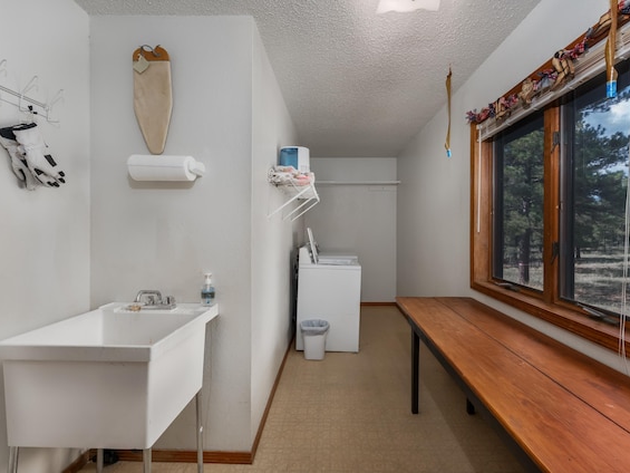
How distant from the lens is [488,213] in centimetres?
230

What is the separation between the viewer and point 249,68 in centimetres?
177

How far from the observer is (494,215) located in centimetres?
228

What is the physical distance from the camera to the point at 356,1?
63.7 inches

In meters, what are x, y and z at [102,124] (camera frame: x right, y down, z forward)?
(-1.19, -0.63, 1.81)

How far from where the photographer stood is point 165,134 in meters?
1.77

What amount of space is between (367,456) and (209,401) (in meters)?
0.94

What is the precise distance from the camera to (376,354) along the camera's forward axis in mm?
3195

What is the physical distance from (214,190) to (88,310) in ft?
3.23

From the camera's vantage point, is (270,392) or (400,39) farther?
(270,392)

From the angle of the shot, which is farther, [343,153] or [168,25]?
[343,153]

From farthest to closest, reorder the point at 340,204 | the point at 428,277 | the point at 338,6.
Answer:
the point at 340,204
the point at 428,277
the point at 338,6

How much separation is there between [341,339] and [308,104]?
2392 mm

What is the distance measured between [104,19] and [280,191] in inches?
61.6

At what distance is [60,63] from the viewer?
1.64 metres

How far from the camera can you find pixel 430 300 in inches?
92.3

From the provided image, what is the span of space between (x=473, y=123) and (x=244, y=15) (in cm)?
172

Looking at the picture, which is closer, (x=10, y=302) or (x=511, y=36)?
(x=10, y=302)

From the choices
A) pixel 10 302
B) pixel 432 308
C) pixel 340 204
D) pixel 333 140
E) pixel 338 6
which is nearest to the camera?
pixel 10 302

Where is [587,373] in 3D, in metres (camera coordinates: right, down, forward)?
(1.03, 0.52, 1.15)

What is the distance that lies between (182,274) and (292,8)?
1569 millimetres

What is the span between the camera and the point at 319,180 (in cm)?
518

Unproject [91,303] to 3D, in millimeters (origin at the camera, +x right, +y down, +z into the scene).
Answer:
(-1257, 382, 1835)
